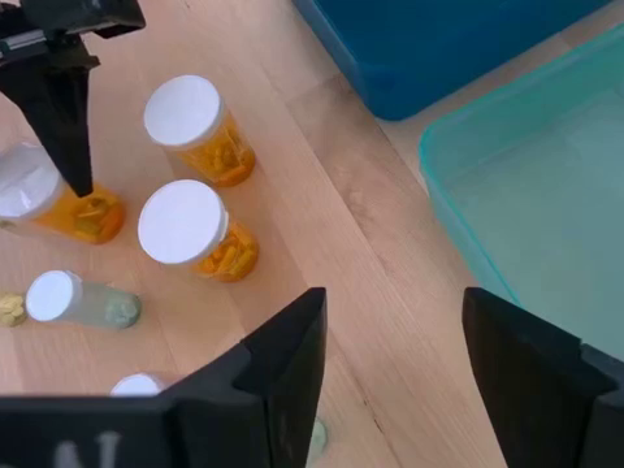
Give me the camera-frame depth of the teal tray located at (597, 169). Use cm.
25.1cm.
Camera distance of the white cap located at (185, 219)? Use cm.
20.2cm.
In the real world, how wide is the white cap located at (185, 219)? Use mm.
43mm.
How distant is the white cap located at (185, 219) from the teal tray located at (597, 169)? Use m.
0.235m.
